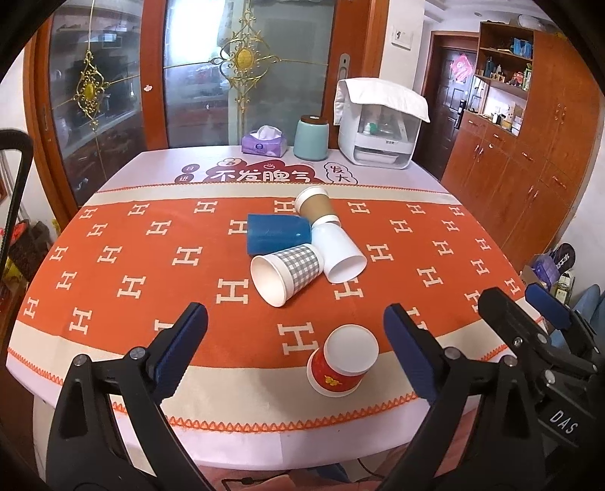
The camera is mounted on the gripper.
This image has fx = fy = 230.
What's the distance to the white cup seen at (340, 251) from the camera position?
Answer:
about 33.2cm
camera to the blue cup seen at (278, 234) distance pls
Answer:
about 35.5cm
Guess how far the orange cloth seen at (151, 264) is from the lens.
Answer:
about 34.0cm
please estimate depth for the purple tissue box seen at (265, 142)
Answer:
about 70.0cm
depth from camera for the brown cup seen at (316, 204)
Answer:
about 41.7cm
